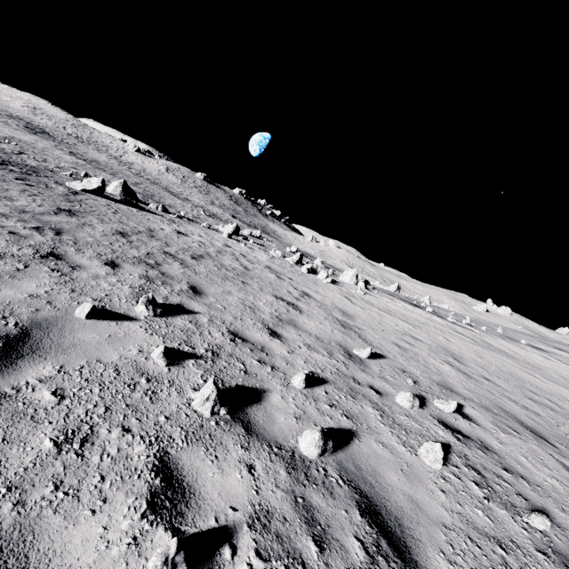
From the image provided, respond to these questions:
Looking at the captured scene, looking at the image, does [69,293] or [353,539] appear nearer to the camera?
[353,539]

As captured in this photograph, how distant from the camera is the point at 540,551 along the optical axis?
3037 mm

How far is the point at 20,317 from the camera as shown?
3.53 metres

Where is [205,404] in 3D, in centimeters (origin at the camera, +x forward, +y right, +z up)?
(313, -87, -133)

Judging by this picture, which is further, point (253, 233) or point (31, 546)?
point (253, 233)

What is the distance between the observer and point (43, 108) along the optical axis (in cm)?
7844

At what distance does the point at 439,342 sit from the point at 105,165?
53.1 m

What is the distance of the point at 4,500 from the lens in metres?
1.78

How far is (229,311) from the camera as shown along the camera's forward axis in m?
6.56

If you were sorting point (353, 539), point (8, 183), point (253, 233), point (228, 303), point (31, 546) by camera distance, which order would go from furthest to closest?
point (253, 233) > point (8, 183) > point (228, 303) > point (353, 539) > point (31, 546)

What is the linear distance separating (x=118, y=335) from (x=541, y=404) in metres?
11.2

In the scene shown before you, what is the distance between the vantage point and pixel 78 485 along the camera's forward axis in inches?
79.1

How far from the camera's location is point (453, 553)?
2623 millimetres

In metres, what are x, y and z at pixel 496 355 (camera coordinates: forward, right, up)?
(12.75, 9.50, -3.17)

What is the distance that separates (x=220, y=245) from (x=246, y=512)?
1565 cm

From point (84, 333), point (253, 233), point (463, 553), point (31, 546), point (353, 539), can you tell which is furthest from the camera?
point (253, 233)

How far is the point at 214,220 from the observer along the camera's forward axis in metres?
39.4

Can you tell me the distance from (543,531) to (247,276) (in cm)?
933

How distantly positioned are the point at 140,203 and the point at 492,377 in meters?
25.4

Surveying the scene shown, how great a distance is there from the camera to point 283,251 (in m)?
37.4

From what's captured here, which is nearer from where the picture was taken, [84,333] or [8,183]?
[84,333]

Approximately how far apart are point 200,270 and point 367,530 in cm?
799

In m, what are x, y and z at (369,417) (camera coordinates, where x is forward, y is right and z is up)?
(4.34, 1.30, -2.03)
